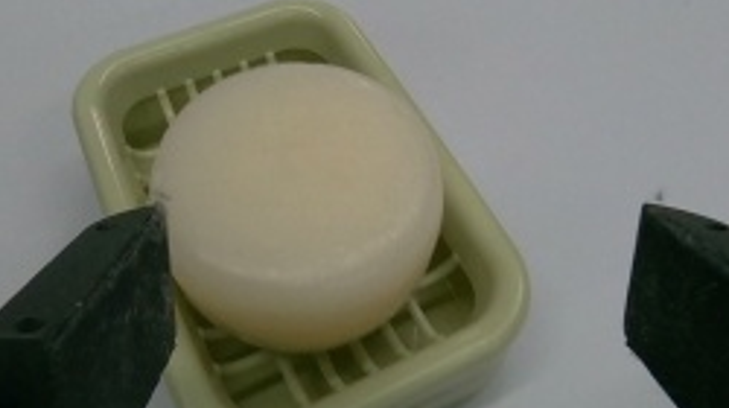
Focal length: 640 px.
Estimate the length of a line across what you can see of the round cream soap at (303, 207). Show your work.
True span ~ 6.8 cm
Endpoints: (267, 68), (338, 342)
Apparent span = sqrt((338 - 267)**2 + (342 - 68)**2) = 283 px
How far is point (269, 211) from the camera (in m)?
0.134
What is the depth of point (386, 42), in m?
0.227
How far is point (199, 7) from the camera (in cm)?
23.5
